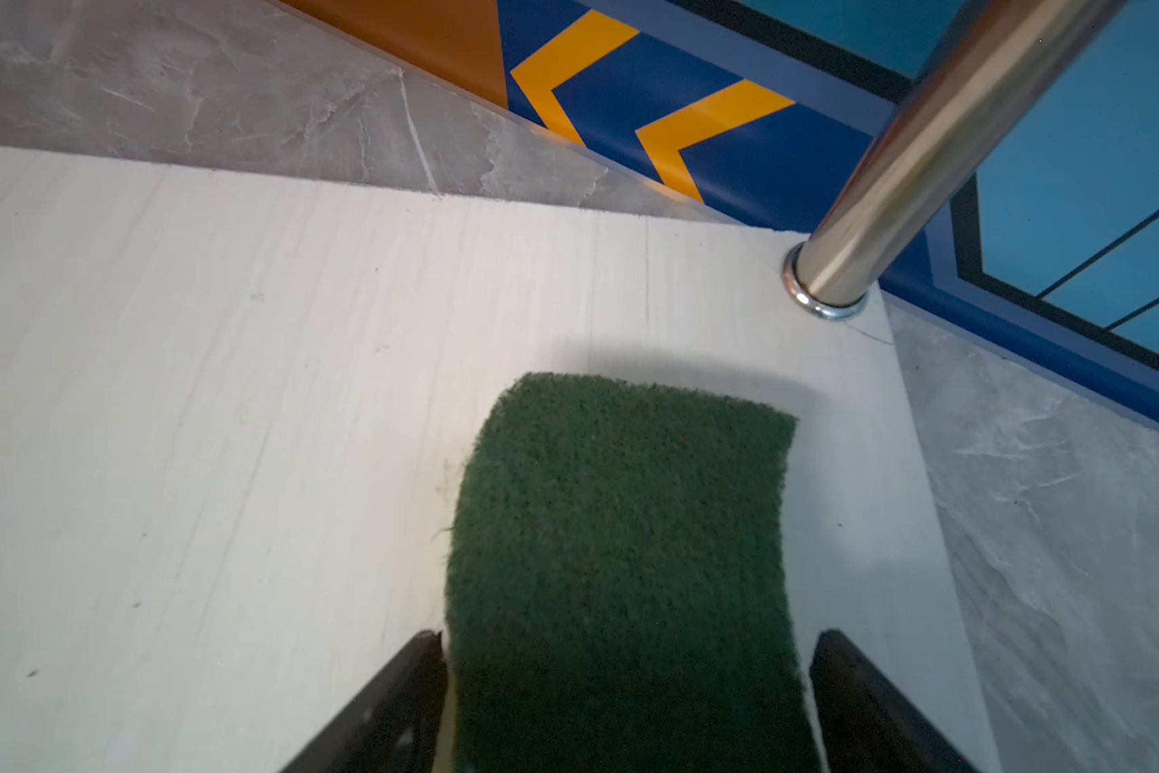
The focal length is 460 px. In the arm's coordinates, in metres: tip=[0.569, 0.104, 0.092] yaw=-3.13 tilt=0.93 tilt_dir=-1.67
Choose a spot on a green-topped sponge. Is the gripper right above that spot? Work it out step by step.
Green-topped sponge: at (619, 507)
Spot straight below the gripper: (641, 660)
Gap right in the image ≈ -0.007 m
Gap up in the image ≈ 0.025 m
Image right, in the arm's axes = (cos(yaw), sin(yaw)) = (cos(-3.13), sin(-3.13)) = (-1.000, -0.012)
Image up, in the arm's axes = (-sin(yaw), cos(yaw)) = (0.012, -1.000)
Move = gap right · image right + gap up · image up = -0.007 · (-1.000, -0.012) + 0.025 · (0.012, -1.000) = (0.007, -0.025) m
Goal = tip + move = (0.569, 0.104) + (0.007, -0.025) = (0.576, 0.079) m
Distance to move = √(0.007² + (-0.025)²) = 0.026 m
Lined up (within 0.02 m)? 0.026 ≥ 0.02, so no
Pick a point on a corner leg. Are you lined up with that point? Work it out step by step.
Corner leg: at (887, 161)
Spot straight below the gripper: (641, 660)
Gap right in the image ≈ 0.058 m
Gap up in the image ≈ 0.106 m
Image right, in the arm's axes = (cos(yaw), sin(yaw)) = (cos(-3.13), sin(-3.13)) = (-1.000, -0.012)
Image up, in the arm's axes = (-sin(yaw), cos(yaw)) = (0.012, -1.000)
Move = gap right · image right + gap up · image up = 0.058 · (-1.000, -0.012) + 0.106 · (0.012, -1.000) = (-0.057, -0.107) m
Goal = tip + move = (0.569, 0.104) + (-0.057, -0.107) = (0.512, -0.003) m
Distance to move = √((-0.057)² + (-0.107)²) = 0.121 m
Lined up (within 0.02 m)? 0.121 ≥ 0.02, so no
